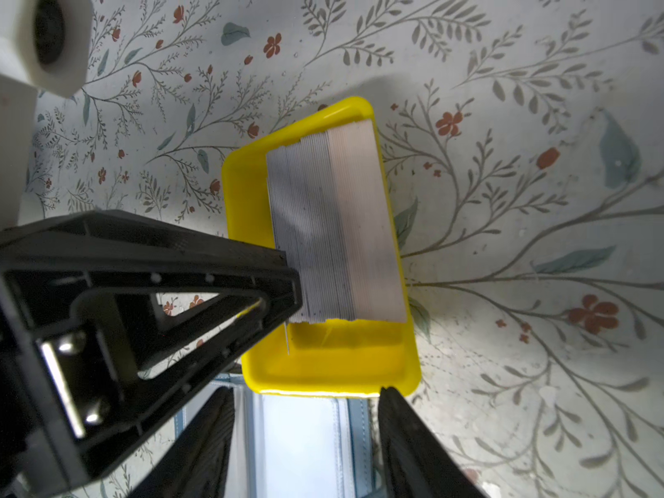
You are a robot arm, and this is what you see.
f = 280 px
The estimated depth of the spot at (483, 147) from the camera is 0.15 m.
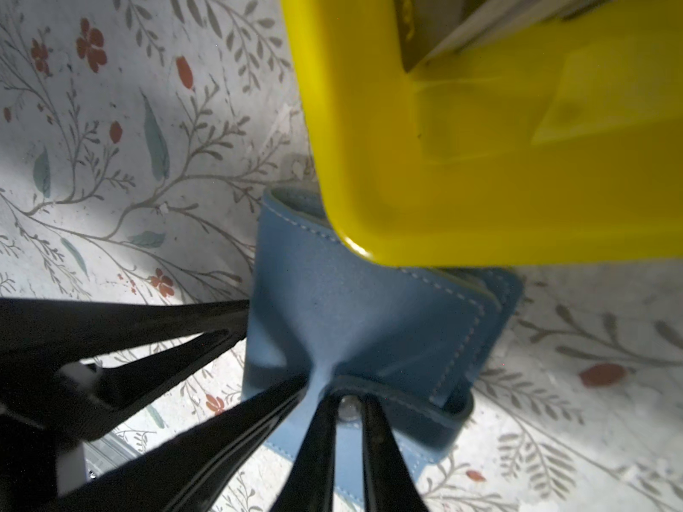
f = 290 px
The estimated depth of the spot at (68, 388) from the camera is 0.09 m.
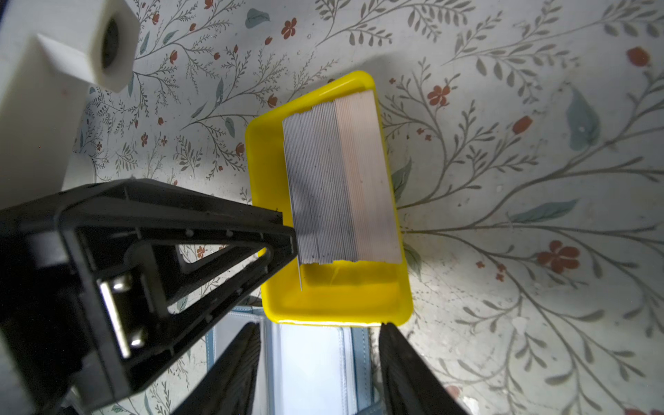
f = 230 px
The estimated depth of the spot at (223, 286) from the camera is 0.11 m.
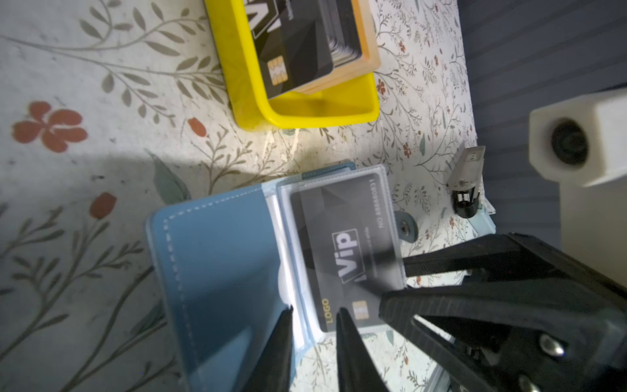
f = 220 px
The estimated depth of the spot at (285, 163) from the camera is 0.14 m.
